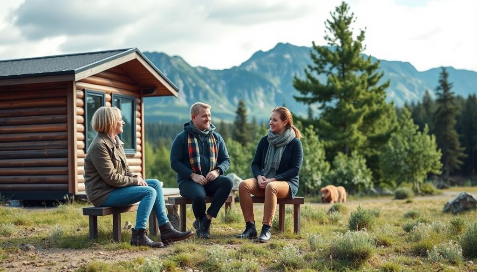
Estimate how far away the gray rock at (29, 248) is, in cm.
580.9
